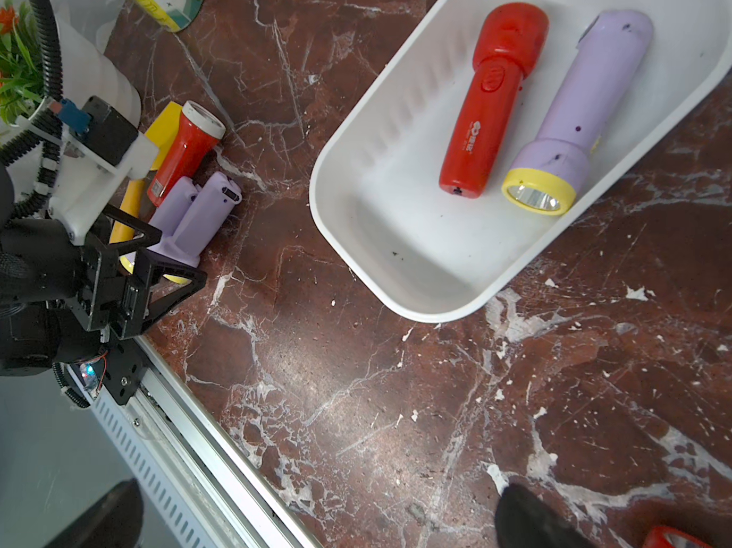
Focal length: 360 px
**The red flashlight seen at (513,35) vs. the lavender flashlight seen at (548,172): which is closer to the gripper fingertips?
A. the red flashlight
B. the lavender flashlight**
B.

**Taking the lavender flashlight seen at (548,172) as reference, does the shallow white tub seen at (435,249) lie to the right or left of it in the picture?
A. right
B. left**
B.

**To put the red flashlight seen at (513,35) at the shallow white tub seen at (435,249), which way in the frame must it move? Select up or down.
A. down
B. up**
A.

